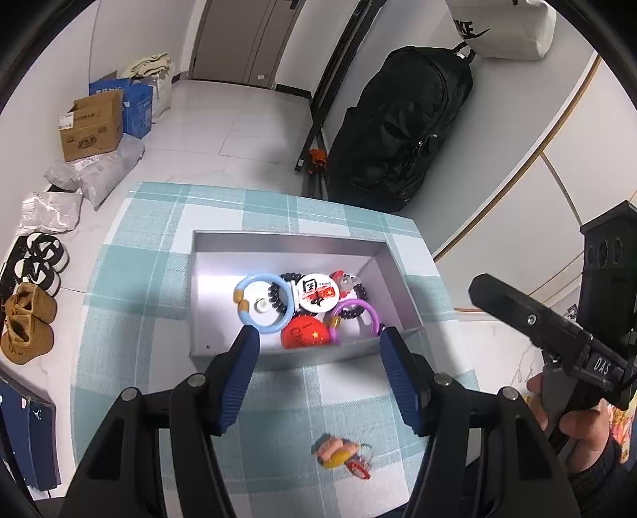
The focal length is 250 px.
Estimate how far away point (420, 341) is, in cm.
26.1
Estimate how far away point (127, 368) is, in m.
0.14
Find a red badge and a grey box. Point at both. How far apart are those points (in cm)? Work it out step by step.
Red badge: pixel (304, 334), depth ≈ 21.0 cm
Grey box: pixel (390, 274), depth ≈ 23.3 cm
Offset in the image plane ≈ 9.8 cm
Depth offset = 23.3 − 21.0 = 2.3 cm
Total distance = √(offset in the image plane² + depth offset²) = √(9.8² + 2.3²) = 10.1 cm
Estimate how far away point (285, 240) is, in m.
0.20
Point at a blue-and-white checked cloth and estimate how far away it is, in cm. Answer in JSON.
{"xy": [139, 287], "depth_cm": 18.3}
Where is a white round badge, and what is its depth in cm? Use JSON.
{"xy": [316, 295], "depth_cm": 23.2}
